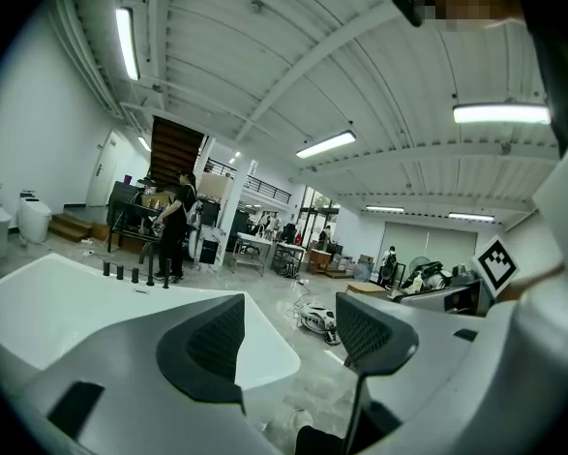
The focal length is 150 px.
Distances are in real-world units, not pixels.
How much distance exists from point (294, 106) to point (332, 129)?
690mm

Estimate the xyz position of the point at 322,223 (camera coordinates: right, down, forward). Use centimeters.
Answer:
(132.9, -15.0, 490.3)

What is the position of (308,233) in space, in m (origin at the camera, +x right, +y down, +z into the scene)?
(0.849, 0.222, 5.067)

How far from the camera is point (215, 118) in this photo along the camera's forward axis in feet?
7.930

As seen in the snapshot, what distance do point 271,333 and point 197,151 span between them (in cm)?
407.7

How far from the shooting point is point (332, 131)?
81.07 inches

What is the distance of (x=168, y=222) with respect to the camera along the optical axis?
162.4 centimetres

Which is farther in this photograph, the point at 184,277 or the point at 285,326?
the point at 184,277

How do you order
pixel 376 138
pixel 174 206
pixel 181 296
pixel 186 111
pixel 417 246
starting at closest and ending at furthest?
pixel 181 296 → pixel 174 206 → pixel 376 138 → pixel 186 111 → pixel 417 246

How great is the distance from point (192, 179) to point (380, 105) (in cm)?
263.9

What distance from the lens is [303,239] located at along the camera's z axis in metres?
5.127

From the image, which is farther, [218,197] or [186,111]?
[218,197]

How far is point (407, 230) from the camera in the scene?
4042 millimetres

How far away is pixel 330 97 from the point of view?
143.3cm

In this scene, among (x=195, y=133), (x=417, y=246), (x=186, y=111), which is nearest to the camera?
(x=186, y=111)

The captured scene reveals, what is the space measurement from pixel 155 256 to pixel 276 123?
3234 millimetres

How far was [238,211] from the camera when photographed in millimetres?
3402

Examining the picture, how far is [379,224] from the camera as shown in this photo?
4439 mm

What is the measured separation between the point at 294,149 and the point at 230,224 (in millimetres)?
2133

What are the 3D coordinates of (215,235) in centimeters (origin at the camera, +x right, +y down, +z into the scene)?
(-123.4, 14.8, 250.3)

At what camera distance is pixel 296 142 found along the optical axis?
105.98 inches

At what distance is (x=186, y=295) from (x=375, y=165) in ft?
10.271

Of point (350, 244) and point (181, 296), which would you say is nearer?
point (181, 296)
